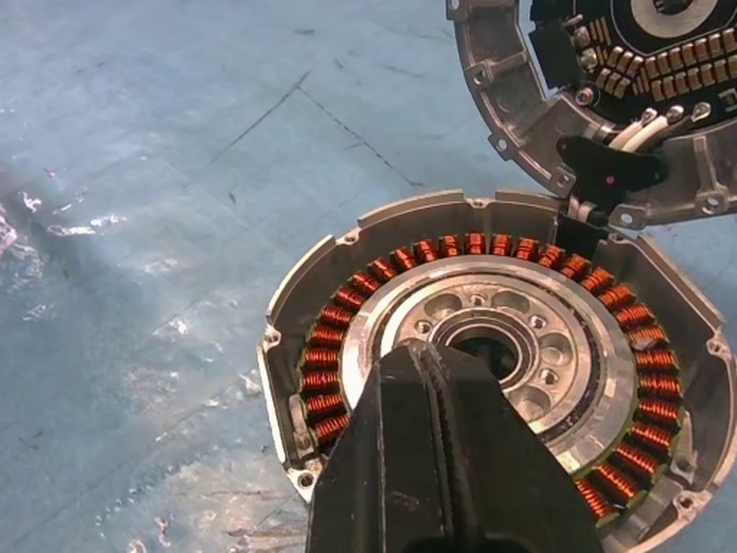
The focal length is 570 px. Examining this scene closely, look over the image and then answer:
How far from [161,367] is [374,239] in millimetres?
72

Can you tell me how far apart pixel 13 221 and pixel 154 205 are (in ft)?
0.181

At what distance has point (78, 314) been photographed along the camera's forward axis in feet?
0.585

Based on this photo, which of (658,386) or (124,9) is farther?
(124,9)

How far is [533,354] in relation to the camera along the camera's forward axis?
124 millimetres

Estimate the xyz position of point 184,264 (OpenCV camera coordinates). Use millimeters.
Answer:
(-62, -4, 190)

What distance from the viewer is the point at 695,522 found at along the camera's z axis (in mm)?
122

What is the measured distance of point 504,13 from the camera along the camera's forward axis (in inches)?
5.31

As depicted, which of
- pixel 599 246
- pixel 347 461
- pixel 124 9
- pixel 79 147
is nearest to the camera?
pixel 347 461

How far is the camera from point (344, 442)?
0.074 m

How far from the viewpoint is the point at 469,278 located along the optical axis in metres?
0.139

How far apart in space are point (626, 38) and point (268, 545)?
0.137 metres

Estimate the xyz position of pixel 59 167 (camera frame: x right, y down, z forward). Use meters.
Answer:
(-0.129, -0.045, 0.235)

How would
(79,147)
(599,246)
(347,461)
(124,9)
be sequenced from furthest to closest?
(124,9) > (79,147) > (599,246) > (347,461)

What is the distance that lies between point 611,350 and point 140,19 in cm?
32.6

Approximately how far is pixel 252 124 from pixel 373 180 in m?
0.068

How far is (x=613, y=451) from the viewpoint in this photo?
109 mm

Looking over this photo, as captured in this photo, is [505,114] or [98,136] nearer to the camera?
[505,114]

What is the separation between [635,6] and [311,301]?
0.095m

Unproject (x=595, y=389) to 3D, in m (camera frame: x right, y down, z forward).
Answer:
(0.046, 0.023, 0.116)

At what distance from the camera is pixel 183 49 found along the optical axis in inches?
11.89

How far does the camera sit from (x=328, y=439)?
0.378 ft

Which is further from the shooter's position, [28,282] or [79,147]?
[79,147]
